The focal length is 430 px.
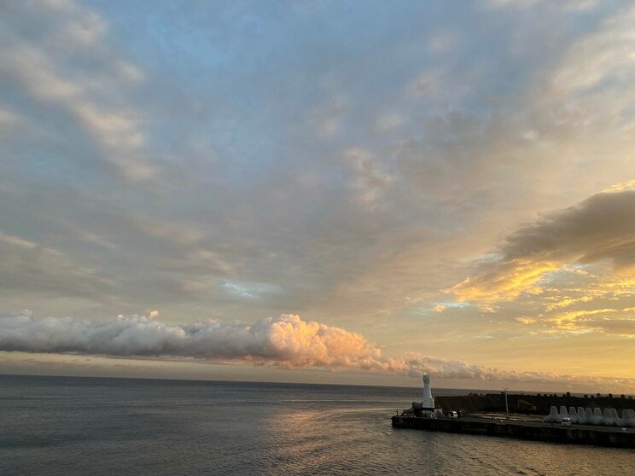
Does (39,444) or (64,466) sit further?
(39,444)

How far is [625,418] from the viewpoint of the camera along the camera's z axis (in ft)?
261

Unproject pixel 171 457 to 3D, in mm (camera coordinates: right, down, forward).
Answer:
(-20358, 30566, 59469)

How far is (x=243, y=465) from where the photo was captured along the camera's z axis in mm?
55438

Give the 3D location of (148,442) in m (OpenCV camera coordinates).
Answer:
(-28.26, 34.09, 71.31)

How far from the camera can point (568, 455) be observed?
207 feet

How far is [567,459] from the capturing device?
60344 millimetres

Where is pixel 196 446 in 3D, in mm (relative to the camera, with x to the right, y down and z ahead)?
(-19171, 33126, 67875)

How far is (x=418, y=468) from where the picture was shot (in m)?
54.9

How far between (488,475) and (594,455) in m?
24.2

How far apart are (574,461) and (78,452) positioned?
229ft

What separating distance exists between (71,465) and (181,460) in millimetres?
13199

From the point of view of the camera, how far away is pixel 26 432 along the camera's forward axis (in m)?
79.0

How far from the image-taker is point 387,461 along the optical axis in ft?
196

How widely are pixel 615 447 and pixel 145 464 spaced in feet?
233

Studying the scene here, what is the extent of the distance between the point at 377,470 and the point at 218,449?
25761 millimetres

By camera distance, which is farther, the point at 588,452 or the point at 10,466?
the point at 588,452

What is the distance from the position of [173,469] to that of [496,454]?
45657 millimetres

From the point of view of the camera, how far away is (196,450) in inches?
2532

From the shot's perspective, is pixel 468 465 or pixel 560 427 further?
pixel 560 427

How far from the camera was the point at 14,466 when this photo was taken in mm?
52062
